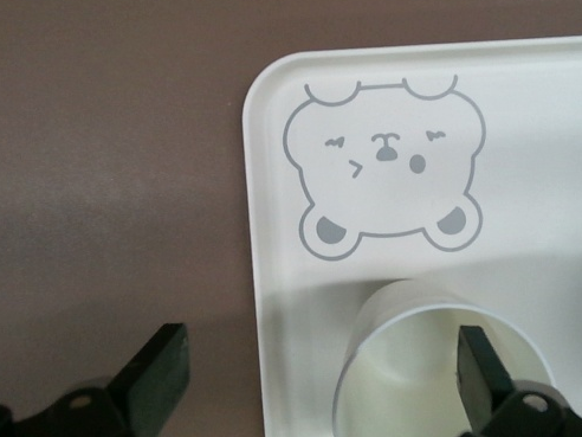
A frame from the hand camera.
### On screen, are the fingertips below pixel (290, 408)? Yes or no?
No

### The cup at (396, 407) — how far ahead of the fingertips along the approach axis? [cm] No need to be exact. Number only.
5

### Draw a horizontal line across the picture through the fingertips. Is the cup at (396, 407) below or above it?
Below

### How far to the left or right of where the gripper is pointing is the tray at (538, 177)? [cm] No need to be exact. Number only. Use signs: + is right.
11

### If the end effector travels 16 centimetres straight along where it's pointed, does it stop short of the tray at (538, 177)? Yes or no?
No

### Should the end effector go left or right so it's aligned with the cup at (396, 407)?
right

